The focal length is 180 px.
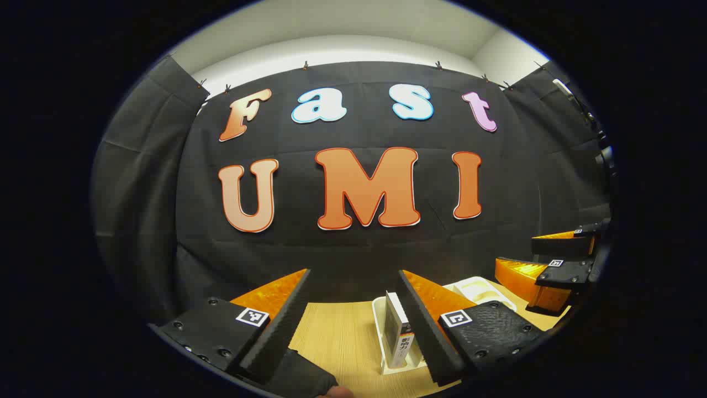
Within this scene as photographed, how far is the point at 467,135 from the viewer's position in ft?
1.846

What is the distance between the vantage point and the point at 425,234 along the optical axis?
0.627 m

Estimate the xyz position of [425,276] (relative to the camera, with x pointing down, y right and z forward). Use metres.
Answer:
(0.345, 0.315, 0.635)

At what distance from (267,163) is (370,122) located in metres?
0.441

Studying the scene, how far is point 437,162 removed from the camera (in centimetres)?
60.4

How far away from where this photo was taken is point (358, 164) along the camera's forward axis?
0.606m

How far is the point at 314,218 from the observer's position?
0.627 metres

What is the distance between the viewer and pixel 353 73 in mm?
613

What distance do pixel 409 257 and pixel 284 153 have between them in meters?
0.665

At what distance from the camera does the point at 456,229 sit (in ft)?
1.973

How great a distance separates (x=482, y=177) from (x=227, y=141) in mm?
1124

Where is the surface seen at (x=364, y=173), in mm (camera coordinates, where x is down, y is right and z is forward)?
(-119, 48, 606)

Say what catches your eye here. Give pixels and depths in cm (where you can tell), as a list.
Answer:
- wooden table (342, 337): 42.2 cm
- white book rack (381, 331)

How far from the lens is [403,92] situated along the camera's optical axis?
0.598m

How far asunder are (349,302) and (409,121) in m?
0.886
